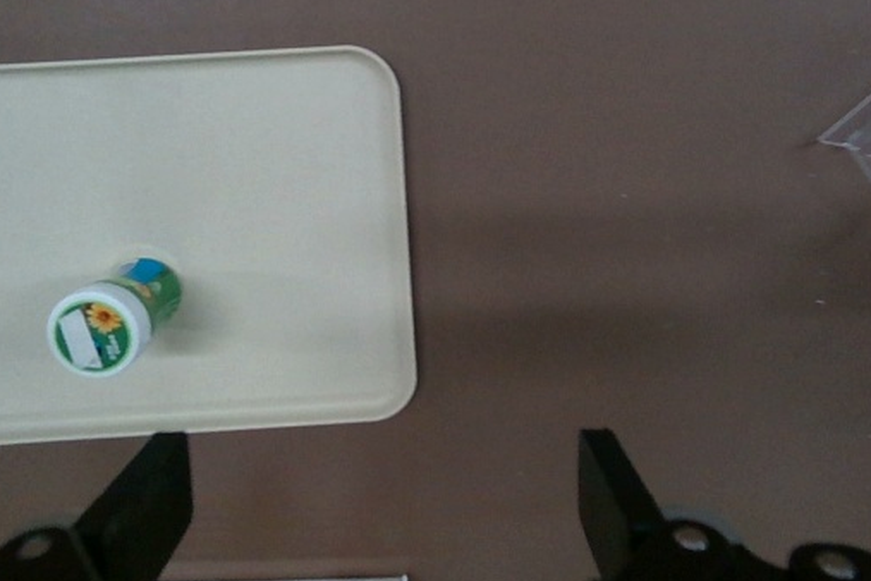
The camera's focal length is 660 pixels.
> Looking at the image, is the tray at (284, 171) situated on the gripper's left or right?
left
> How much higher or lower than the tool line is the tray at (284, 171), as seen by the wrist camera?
up: 3.9 cm
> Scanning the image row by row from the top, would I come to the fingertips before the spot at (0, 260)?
no
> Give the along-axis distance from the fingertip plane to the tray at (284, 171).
31.0 cm
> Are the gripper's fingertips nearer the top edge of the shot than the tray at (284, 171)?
no
